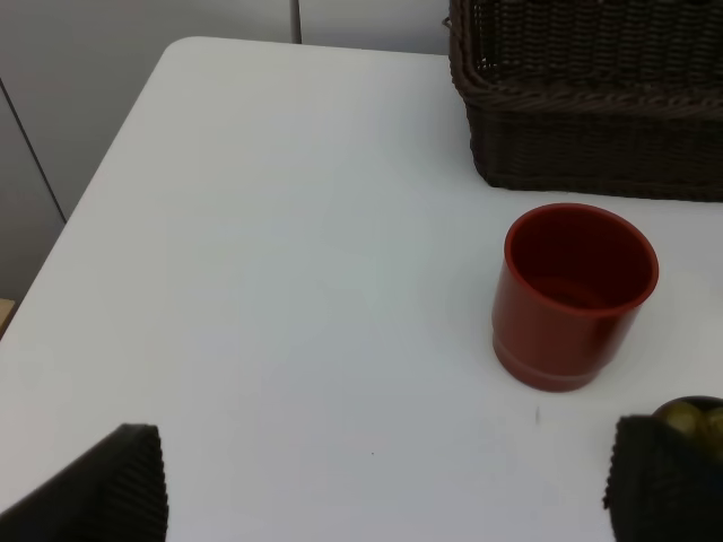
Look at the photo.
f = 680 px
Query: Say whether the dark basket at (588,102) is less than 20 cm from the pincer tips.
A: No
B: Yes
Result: A
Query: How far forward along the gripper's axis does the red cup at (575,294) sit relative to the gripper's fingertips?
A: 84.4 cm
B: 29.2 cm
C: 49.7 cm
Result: B
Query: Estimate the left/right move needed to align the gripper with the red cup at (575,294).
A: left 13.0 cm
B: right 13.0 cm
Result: B
